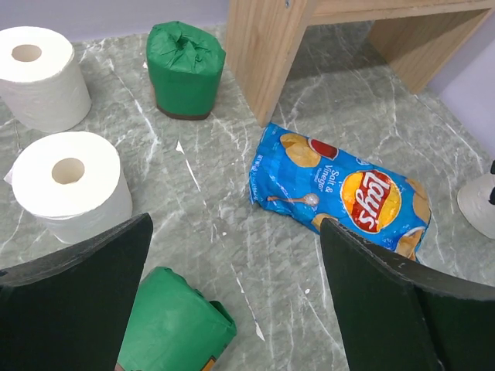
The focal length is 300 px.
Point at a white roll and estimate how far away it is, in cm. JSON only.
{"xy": [43, 89], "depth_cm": 39.8}
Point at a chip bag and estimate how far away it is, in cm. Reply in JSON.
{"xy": [306, 179], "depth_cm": 46.4}
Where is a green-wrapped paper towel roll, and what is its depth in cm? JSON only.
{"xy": [186, 58], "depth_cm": 42.9}
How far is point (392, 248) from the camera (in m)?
0.453
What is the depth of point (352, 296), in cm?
10.4
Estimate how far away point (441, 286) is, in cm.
6.8
